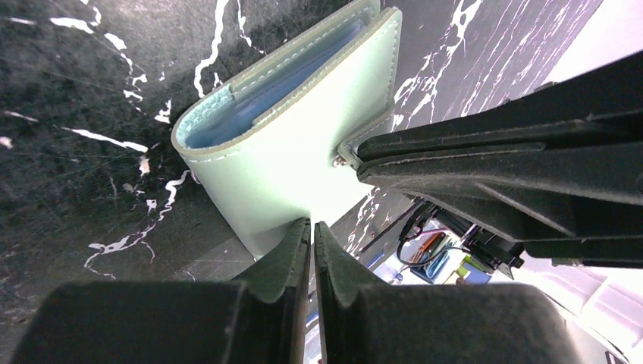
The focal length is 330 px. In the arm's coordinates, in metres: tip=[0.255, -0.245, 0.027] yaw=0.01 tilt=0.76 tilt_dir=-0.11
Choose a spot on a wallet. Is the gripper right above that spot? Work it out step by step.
Wallet: at (268, 136)
Where the gripper would land: (288, 203)
Gap right in the picture ≈ -0.015 m
Gap up in the picture ≈ 0.067 m
Picture right, in the arm's axes = (cos(yaw), sin(yaw)) = (cos(0.01), sin(0.01)) = (1.000, 0.010)
Picture up, in the arm's axes = (-sin(yaw), cos(yaw)) = (-0.010, 1.000)
Move = gap right × picture right + gap up × picture up = -0.015 × (1.000, 0.010) + 0.067 × (-0.010, 1.000) = (-0.016, 0.067) m
Goal = tip + move = (0.255, -0.245) + (-0.016, 0.067) = (0.239, -0.178) m
Length of the move = √((-0.016)² + 0.067²) = 0.069 m
Lined up (within 0.02 m)? 0.069 ≥ 0.02, so no
